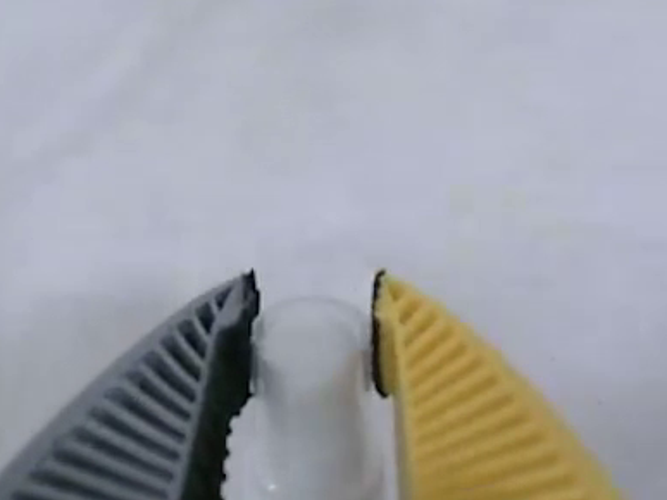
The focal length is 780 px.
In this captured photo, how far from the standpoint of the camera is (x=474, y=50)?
15.3cm

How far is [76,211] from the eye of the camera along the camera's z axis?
0.16 meters

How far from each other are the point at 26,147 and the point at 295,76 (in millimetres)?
55

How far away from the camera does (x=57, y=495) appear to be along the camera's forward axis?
0.09 m

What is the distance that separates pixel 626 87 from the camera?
16.1cm

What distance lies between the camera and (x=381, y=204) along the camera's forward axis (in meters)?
0.17

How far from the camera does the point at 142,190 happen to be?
16.0 centimetres

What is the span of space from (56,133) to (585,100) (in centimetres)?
10.8

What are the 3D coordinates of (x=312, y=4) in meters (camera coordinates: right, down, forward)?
(-0.004, -0.047, 0.146)

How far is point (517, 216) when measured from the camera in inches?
6.74

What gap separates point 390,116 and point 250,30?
33 mm

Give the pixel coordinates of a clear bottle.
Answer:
[304,400]

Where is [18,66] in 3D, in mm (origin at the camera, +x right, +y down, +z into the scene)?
(-60, -35, 145)

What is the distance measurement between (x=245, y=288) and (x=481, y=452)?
0.05m

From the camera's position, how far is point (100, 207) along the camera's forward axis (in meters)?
0.16
